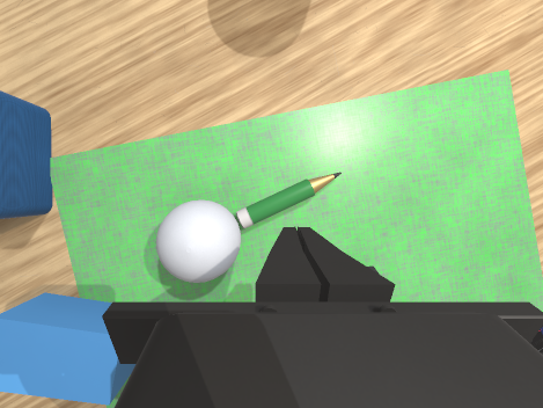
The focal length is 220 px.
3D distance between the ball at x=198, y=241 and the tray at x=10, y=155 (centimeters) = 16.9
point x=424, y=136 distance from viewpoint (centimeters) = 23.0
the block at x=54, y=351 distance from lens (centimeters) = 16.9
distant one of the marker at x=283, y=199, the ball at x=198, y=241 = marker
est. distance point x=90, y=182 to the block at x=54, y=351 (centimeters) = 14.0
